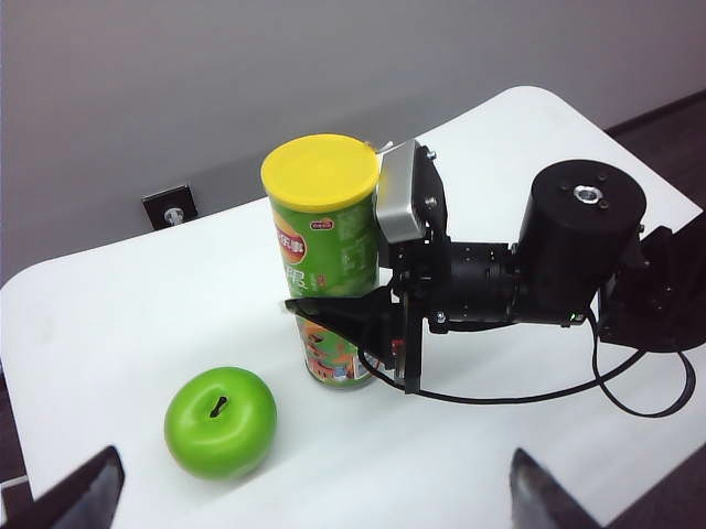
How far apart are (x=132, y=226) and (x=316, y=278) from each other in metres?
0.754

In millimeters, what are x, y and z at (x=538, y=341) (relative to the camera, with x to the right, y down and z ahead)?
(166, 71, 471)

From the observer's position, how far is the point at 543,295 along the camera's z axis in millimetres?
315

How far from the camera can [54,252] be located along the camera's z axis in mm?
913

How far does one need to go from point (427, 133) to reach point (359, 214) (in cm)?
38.6

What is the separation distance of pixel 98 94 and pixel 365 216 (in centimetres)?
62.1

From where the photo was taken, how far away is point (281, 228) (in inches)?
11.99

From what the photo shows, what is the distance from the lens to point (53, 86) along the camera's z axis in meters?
0.694

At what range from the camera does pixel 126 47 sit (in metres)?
0.704

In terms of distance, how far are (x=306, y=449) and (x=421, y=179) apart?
0.790ft

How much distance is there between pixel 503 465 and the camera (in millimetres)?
404

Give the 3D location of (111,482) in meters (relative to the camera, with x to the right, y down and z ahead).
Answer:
(-0.045, 0.039, 0.091)

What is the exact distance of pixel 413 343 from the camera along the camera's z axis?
31.0 cm

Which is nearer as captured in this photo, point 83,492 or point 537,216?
point 83,492

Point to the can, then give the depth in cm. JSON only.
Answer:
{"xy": [327, 266], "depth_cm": 31.5}

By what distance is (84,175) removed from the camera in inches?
32.40

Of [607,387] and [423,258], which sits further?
[607,387]

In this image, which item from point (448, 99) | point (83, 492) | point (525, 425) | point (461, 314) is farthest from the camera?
point (448, 99)
